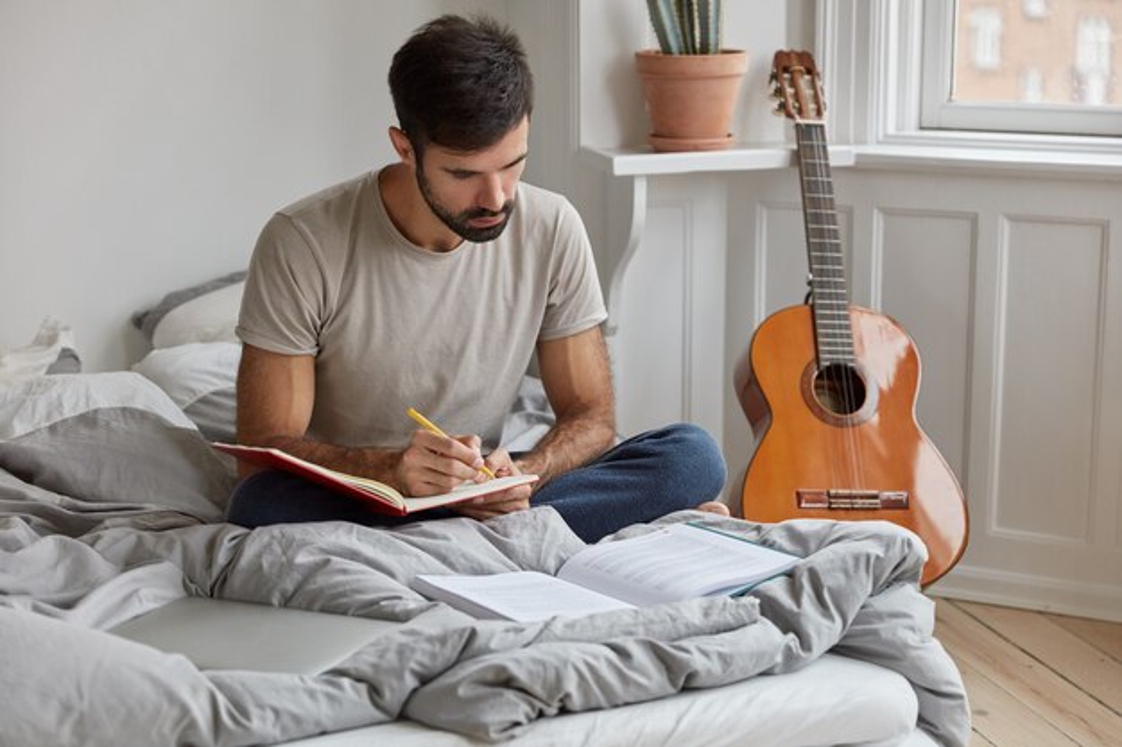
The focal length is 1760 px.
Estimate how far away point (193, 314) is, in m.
3.174
